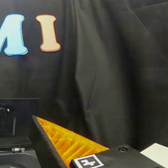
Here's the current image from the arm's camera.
Operator: Is point [6, 123] farther from the camera than point [113, 131], or is it the other way around?
Robot: point [113, 131]
Operator: Checking: how far is point [125, 109] from point [108, 2] (m)?
Robot: 0.791
Operator: Measure point [19, 87] to point [6, 123], straight line. Report lengths in m.
Robot: 0.586
Operator: What's the distance from my viewpoint to point [125, 109] (m)?
Robot: 1.044
Operator: Is point [108, 2] nearer than 0.5 m to the camera or not? Yes or no?
Robot: no
Operator: How far from the camera would you say point [19, 87] is (m)?
Robot: 1.040
